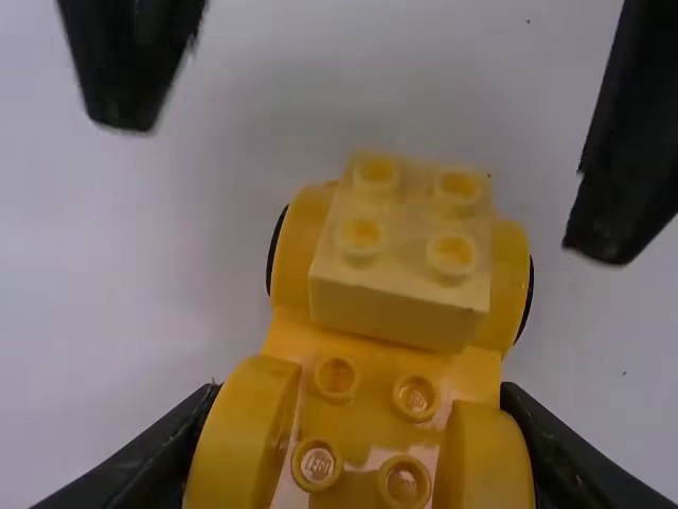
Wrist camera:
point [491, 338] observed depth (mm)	84
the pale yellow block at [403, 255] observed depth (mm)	74
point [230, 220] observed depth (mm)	129
